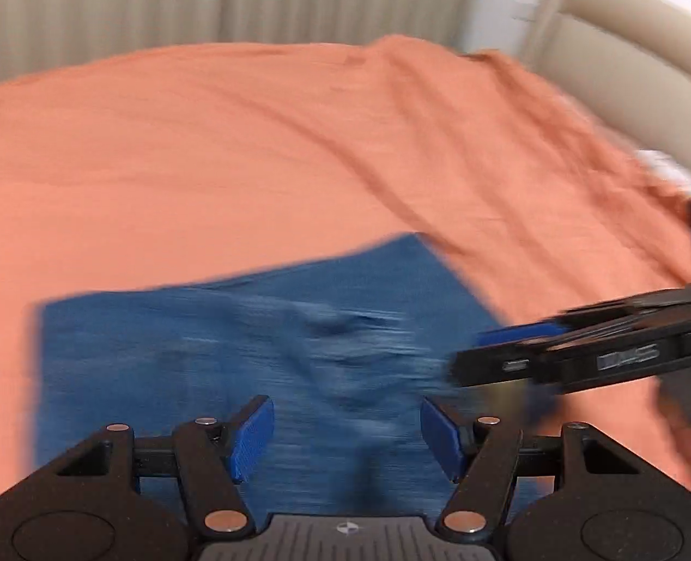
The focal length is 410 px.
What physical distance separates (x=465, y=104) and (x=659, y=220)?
409mm

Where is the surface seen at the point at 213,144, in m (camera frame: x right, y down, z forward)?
(-0.163, -0.172, 0.474)

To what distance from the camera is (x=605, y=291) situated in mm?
408

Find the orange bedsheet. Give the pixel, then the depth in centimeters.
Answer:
(181, 159), 43.8 centimeters

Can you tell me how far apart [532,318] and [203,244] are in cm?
30.9

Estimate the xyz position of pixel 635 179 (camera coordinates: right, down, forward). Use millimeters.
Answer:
(537, -199, 603)

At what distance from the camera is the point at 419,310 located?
329mm

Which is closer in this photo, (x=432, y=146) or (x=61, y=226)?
(x=61, y=226)

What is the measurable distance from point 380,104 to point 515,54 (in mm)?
1283

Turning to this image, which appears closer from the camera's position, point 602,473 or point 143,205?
point 602,473

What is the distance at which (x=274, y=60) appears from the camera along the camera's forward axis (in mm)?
741

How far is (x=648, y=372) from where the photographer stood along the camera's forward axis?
0.451ft

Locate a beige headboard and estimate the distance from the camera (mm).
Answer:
[644, 68], 944 mm

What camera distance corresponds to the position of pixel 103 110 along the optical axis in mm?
499

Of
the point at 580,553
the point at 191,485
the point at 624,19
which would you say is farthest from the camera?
the point at 624,19

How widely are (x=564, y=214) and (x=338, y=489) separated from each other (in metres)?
0.483

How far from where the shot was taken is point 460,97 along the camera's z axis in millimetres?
717

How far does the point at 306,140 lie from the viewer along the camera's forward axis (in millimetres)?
522

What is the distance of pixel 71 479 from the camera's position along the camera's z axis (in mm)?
61

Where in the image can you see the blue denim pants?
(247, 345)
